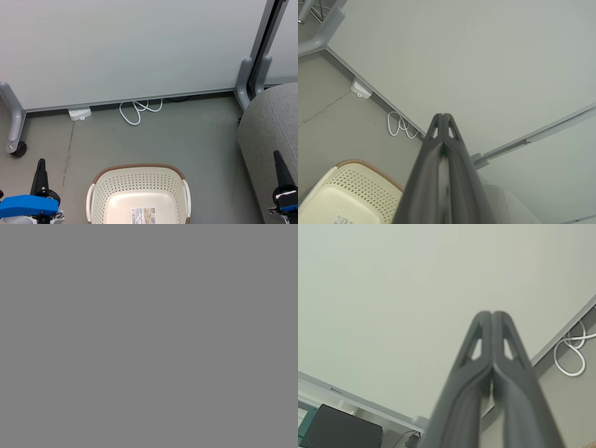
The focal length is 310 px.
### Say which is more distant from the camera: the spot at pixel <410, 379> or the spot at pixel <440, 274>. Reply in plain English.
Farther: the spot at pixel <410, 379>

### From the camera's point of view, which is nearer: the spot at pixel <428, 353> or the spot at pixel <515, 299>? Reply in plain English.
The spot at pixel <515, 299> is closest.

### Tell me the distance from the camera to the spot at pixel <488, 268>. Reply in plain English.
0.705 m.

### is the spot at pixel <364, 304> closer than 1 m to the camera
Yes.

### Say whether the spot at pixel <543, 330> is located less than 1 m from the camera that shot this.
Yes.

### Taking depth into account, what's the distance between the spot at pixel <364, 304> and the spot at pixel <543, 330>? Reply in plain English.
About 0.469 m apart.

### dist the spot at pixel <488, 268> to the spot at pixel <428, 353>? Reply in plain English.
They're about 0.308 m apart.

